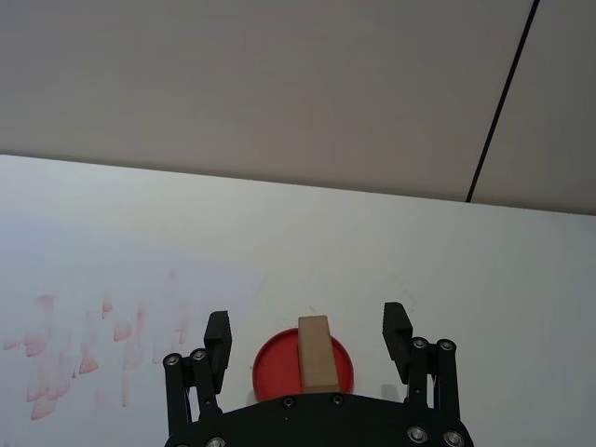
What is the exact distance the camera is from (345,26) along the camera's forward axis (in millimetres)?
310

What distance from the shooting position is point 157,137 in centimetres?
42.3

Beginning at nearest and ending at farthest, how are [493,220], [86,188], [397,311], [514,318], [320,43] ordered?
[397,311]
[514,318]
[320,43]
[493,220]
[86,188]

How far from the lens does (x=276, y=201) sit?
392 millimetres

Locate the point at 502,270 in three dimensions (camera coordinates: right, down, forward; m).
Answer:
(0.182, 0.041, 0.322)

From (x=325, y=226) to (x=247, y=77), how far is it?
165 millimetres

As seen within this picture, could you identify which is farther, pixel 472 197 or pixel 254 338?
pixel 472 197

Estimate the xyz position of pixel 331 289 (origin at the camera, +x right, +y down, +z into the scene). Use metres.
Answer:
(0.030, 0.055, 0.309)

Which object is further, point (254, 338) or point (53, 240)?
point (53, 240)

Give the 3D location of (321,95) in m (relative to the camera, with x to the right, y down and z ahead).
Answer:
(0.025, -0.124, 0.353)

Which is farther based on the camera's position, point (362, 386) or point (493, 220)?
point (493, 220)

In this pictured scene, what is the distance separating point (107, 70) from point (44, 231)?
17.7 cm

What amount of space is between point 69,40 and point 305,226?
0.305 meters

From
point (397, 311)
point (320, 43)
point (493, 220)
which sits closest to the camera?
point (397, 311)

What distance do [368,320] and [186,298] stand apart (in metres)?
0.148

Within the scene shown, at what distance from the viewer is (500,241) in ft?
1.135

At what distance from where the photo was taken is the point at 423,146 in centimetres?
36.7

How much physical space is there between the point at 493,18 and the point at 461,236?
0.186 metres

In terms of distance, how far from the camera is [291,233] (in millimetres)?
358

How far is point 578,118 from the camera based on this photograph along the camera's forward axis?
0.320 m

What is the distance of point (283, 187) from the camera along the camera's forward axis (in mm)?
409

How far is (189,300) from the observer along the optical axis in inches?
11.81

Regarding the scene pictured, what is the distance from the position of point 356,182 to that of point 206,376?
0.307 m
